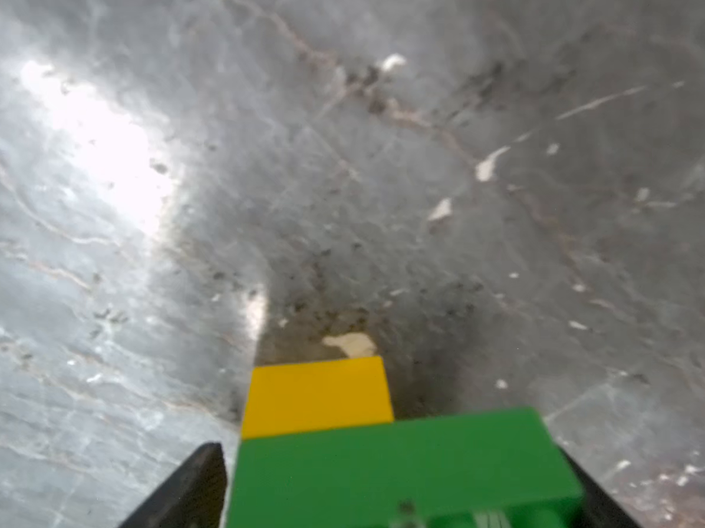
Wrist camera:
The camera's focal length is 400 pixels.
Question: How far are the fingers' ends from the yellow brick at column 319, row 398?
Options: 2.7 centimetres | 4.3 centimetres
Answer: 2.7 centimetres

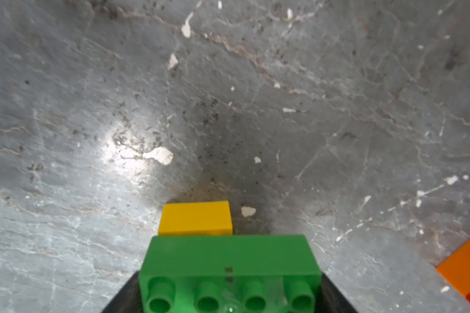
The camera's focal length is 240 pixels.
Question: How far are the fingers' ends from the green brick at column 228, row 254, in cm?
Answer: 1.0 centimetres

